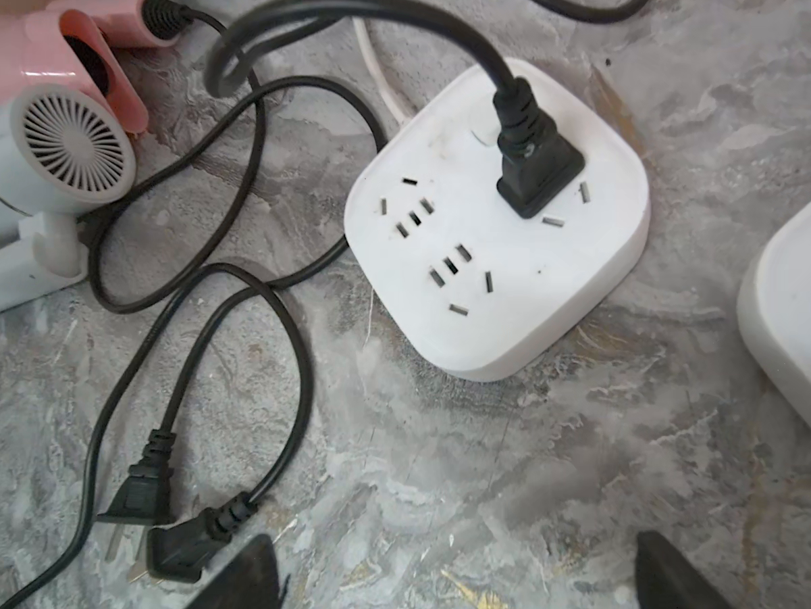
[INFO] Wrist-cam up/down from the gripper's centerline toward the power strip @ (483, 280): Up
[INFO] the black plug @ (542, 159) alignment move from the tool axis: Right 1.0 inches / up 2.4 inches
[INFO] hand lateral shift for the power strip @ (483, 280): Right 0.3 inches
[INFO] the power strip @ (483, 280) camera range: 6.1 inches
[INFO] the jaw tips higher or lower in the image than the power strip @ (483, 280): Lower
